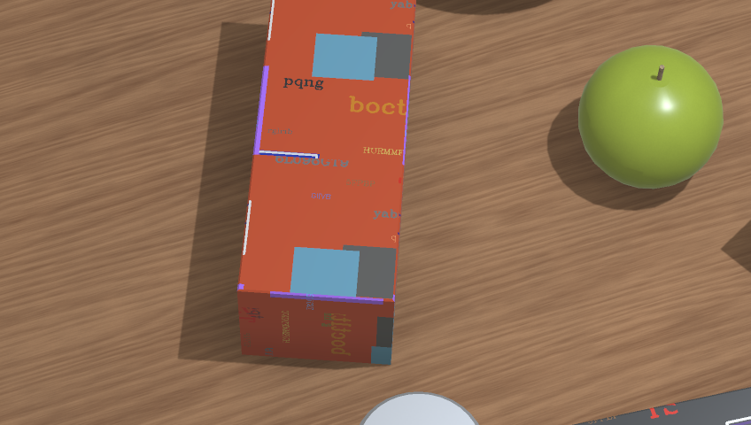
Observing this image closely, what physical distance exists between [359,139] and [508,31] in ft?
0.51

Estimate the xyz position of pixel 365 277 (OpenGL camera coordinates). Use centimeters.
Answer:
(-0.5, -3.1, -98.7)

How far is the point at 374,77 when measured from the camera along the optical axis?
1047 millimetres

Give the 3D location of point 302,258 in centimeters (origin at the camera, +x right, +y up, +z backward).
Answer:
(-3.5, -2.2, -99.2)

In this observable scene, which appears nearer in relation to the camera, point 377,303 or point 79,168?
point 377,303

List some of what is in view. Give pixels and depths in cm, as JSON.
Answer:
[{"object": "box", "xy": [328, 181], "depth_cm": 101.4}]

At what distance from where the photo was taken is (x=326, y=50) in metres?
1.05

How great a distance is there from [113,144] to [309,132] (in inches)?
5.01

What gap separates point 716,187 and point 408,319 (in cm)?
18.0

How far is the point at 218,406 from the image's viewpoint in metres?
1.02

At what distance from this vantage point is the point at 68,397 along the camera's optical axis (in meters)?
1.02

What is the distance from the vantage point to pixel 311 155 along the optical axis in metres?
1.02

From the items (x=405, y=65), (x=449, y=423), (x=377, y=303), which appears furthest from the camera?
(x=405, y=65)

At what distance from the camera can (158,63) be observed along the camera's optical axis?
1.13m

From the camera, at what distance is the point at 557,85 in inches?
44.35

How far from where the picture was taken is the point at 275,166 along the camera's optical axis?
101.8cm

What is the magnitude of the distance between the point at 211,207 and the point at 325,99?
9.1 cm

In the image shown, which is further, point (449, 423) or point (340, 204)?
point (340, 204)
